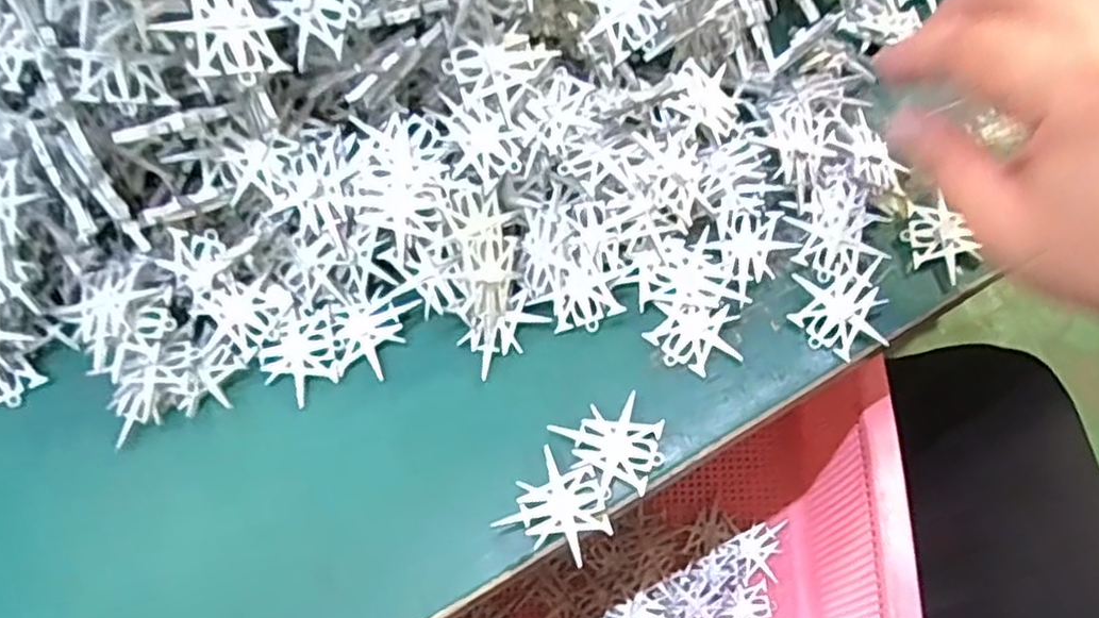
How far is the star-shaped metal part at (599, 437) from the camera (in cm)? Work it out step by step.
Opposite edges: (548, 426), (664, 460)
Real size: about 4.4 cm
Size in the image = sqrt((664 - 548)^2 + (460 - 426)^2) = 121 px
Focal length: about 750 px
Depth = focal length * real size / size in the image = 750 * 4.4 / 121 = 27.3 cm
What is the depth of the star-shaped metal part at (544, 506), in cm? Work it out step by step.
Opposite edges: (519, 481), (596, 532)
Real size: about 3.2 cm
Size in the image = sqrt((596 - 519)^2 + (532 - 481)^2) = 92 px
Depth = focal length * real size / size in the image = 750 * 3.2 / 92 = 26.1 cm
